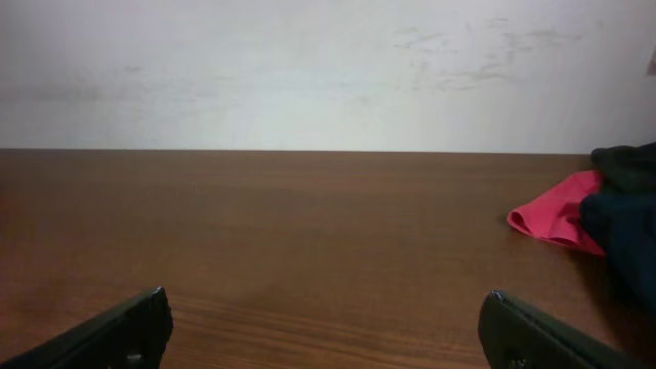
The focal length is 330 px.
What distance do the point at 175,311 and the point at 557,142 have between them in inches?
25.09

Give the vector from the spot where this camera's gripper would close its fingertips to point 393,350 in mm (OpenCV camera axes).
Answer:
(56, 103, 178)

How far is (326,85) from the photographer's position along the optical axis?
24.07 inches

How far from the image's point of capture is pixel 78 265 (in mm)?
410

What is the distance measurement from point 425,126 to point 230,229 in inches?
15.26

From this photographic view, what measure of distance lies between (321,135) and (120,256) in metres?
0.395

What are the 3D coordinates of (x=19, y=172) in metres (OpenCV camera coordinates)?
(-0.646, -0.022, 0.697)

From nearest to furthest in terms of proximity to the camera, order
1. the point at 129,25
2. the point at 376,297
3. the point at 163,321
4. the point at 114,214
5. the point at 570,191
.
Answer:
the point at 163,321 → the point at 376,297 → the point at 570,191 → the point at 114,214 → the point at 129,25

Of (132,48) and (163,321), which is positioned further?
(132,48)

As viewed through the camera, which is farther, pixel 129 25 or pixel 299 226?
pixel 129 25

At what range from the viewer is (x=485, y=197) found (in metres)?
0.475

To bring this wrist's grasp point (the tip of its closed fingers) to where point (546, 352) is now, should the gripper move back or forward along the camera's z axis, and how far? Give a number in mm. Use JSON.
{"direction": "back", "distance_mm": 26}

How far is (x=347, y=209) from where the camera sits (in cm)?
47.2

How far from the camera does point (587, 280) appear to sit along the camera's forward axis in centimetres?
32.2

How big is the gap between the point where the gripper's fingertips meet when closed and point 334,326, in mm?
224

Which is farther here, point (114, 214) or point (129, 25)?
point (129, 25)

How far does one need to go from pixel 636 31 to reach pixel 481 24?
0.713 ft

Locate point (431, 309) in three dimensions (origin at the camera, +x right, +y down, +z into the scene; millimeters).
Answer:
(97, 116, 304)

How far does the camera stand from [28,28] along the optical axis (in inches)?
27.01

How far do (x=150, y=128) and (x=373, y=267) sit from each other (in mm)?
613

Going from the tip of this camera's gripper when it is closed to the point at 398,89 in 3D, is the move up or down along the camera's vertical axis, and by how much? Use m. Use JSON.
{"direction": "up", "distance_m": 0.201}

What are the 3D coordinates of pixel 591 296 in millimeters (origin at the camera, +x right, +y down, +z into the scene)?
(247, 105, 304)

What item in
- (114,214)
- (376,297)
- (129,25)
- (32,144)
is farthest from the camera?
(32,144)

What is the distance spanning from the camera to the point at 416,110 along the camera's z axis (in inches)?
23.57

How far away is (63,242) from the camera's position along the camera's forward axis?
45.8 cm

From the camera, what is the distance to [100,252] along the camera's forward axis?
0.432 m

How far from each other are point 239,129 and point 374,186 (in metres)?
0.324
